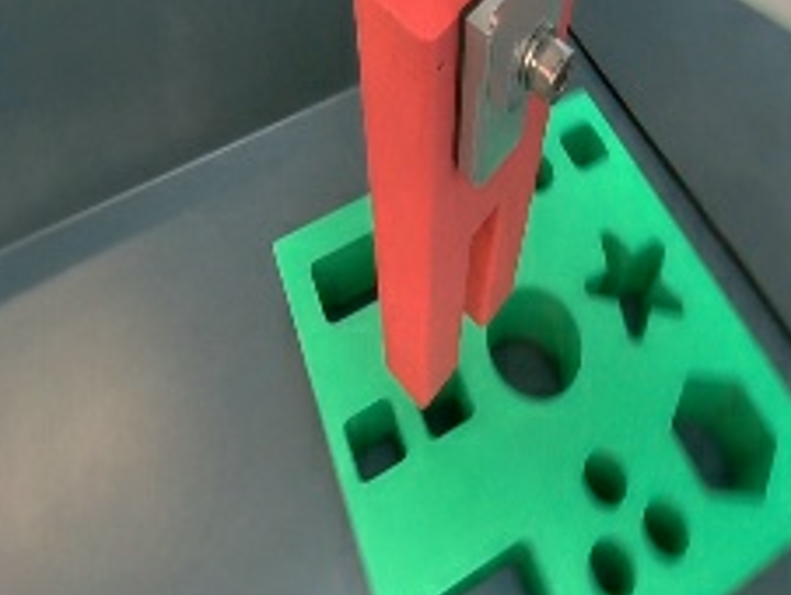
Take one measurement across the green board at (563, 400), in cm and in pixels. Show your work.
Physical size: about 22.7 cm
Edges: (348, 505), (735, 318)
Size in the image = sqrt((735 - 348)^2 + (505 - 318)^2) = 430 px
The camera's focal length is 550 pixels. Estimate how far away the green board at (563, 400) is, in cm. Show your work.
Depth = focal length * physical size / size in the image = 550 * 22.7 / 430 = 29.0 cm
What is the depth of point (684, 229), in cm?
39.0
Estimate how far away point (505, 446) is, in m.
0.277
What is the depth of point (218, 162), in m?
0.421
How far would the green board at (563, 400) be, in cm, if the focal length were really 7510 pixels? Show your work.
Depth = focal length * physical size / size in the image = 7510 * 22.7 / 430 = 396.5 cm
